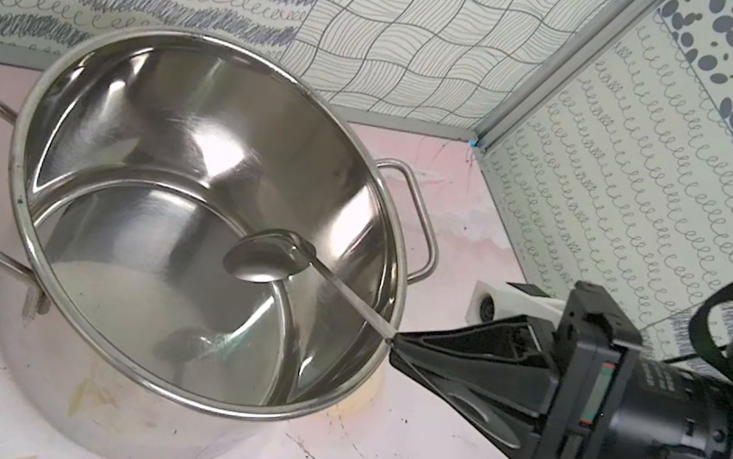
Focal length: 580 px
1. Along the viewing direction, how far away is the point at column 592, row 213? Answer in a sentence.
The point at column 592, row 213 lies at roughly 83.1 cm from the camera.
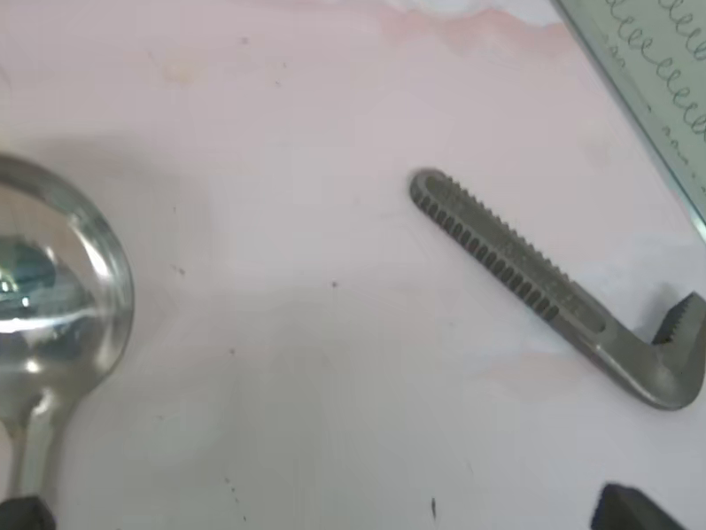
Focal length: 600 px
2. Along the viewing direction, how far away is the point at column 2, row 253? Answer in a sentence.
The point at column 2, row 253 lies at roughly 15.6 cm from the camera.
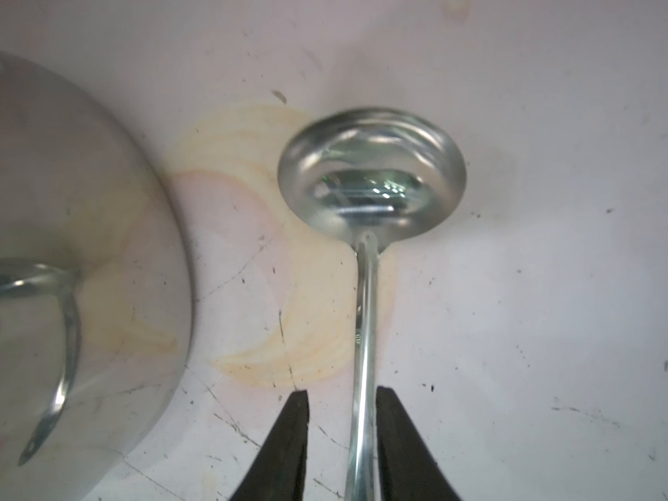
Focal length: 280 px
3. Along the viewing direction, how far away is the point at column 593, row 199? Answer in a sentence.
The point at column 593, row 199 lies at roughly 12.4 cm from the camera.
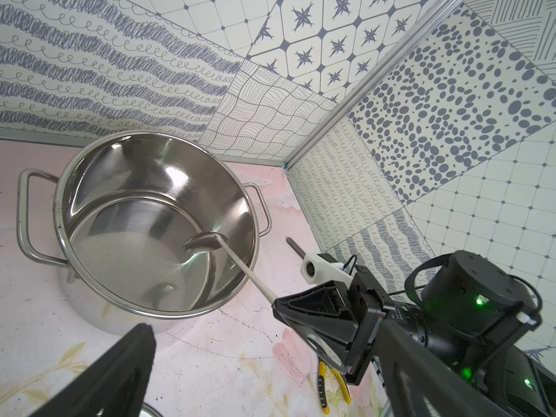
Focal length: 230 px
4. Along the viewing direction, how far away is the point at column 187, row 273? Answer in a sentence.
The point at column 187, row 273 lies at roughly 45.5 cm from the camera.
